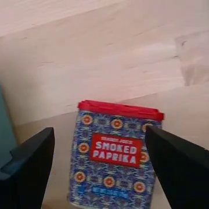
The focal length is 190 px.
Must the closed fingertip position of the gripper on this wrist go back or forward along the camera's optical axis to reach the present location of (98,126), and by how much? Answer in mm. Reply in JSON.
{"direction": "forward", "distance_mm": 35}

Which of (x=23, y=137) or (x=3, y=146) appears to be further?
(x=23, y=137)

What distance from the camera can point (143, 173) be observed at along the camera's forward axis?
0.144m

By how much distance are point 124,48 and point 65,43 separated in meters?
0.060

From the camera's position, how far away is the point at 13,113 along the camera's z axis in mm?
190

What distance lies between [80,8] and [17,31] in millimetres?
71

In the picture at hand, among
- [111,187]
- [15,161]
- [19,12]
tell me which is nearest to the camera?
[15,161]

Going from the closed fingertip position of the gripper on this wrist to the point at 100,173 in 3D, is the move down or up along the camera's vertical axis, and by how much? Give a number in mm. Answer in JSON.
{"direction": "down", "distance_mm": 34}

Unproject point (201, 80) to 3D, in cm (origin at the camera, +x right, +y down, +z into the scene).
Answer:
(9.1, -2.2, 19.1)

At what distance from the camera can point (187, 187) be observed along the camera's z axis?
0.250 feet

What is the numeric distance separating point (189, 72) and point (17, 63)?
0.175 metres

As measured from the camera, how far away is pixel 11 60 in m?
0.190

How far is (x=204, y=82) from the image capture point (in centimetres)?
19.1

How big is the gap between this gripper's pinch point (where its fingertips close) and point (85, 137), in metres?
0.038

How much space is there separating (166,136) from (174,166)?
0.054 feet

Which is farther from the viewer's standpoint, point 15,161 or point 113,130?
point 113,130

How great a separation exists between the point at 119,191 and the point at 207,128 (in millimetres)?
108

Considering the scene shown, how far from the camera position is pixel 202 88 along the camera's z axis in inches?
7.51

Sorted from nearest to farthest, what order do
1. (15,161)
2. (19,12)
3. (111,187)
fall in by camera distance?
1. (15,161)
2. (111,187)
3. (19,12)

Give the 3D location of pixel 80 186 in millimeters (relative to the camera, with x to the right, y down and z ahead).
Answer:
(-18, 63, 142)

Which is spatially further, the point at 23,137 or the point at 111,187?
the point at 23,137

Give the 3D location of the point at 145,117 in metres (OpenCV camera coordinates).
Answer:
(0.030, 0.010, 0.145)

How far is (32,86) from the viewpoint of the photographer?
0.190 m

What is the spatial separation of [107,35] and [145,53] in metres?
0.043

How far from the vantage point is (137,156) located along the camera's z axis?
145mm

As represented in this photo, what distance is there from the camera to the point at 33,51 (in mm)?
190

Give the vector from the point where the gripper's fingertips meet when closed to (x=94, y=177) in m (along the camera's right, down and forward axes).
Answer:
(-0.005, 0.037, 0.034)
